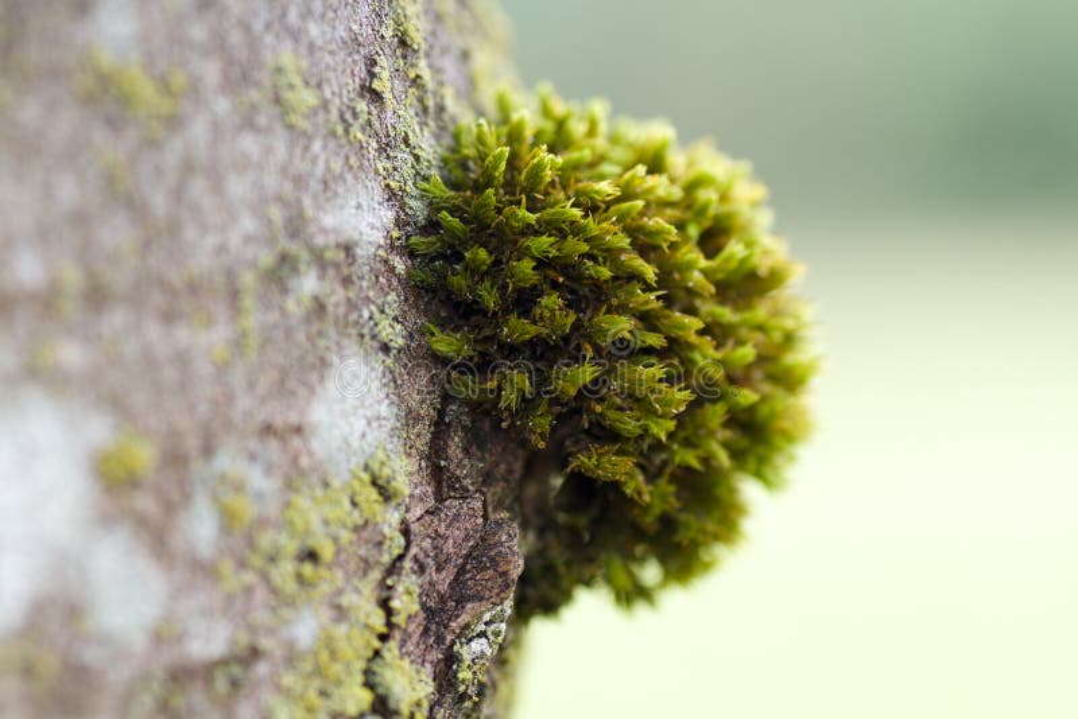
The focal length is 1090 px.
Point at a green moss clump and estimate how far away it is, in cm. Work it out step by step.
Location: (615, 337)
Edge pixels: (542, 90), (687, 579)
Size in pixels = sqrt((687 - 542)^2 + (579 - 90)^2) = 510 px
Actual size ≈ 3.8 cm
Distance = focal length * actual size / size in pixels = 1090 * 3.8 / 510 = 8.1 cm
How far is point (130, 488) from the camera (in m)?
0.06
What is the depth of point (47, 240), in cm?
5.5
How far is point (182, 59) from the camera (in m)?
0.06
